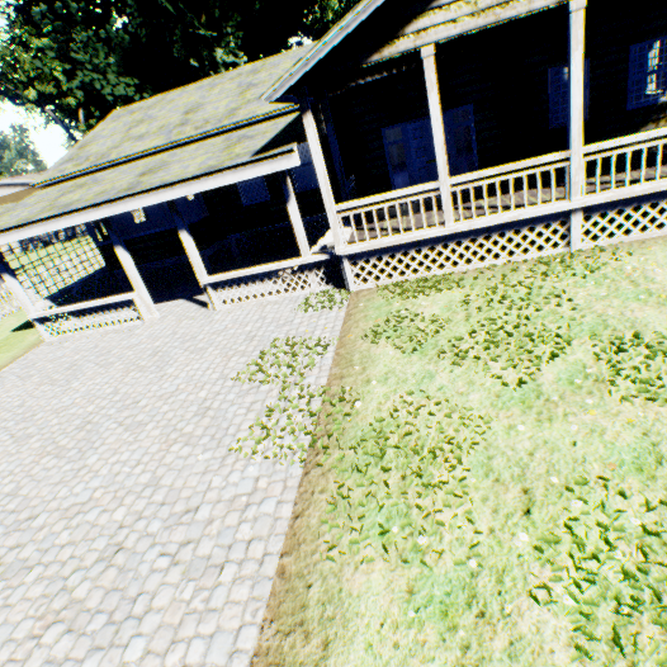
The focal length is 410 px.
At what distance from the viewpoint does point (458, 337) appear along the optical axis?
22.3ft

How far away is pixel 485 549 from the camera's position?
3.70 metres

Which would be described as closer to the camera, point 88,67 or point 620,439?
point 620,439

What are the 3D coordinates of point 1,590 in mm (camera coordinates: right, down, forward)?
(-3764, 2905, 4653)

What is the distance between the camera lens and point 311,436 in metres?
5.53

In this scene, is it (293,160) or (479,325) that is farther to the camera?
(293,160)

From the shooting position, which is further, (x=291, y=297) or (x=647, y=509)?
(x=291, y=297)

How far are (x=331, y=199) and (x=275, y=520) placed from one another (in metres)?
6.72

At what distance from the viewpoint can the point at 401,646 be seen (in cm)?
322

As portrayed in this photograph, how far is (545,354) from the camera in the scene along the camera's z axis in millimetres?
5926

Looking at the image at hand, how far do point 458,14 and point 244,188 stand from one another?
61.7ft

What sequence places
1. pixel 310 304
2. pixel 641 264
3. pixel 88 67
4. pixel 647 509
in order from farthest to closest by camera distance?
1. pixel 88 67
2. pixel 310 304
3. pixel 641 264
4. pixel 647 509

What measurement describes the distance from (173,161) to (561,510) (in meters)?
11.7

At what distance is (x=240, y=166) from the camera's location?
878cm

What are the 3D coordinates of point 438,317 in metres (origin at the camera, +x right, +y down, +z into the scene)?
(1.98, -0.31, 7.71)

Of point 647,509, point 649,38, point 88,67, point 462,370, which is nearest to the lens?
point 647,509

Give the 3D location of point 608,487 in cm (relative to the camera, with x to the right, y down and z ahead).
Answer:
(261, 146, 393)

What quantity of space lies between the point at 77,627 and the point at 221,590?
4.81 feet

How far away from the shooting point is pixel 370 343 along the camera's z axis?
7469 mm

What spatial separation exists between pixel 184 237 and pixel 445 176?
6.57 m

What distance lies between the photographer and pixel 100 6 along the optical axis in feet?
118

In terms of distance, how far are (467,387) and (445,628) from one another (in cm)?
309

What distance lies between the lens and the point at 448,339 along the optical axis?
274 inches
